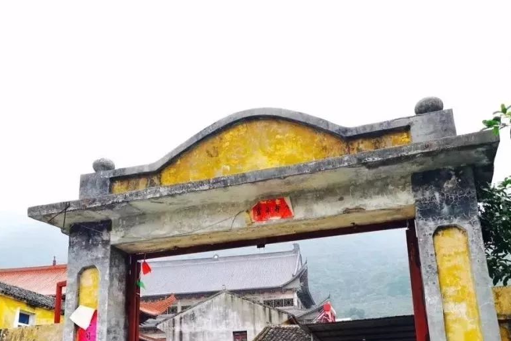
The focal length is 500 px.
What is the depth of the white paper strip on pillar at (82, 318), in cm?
510.4
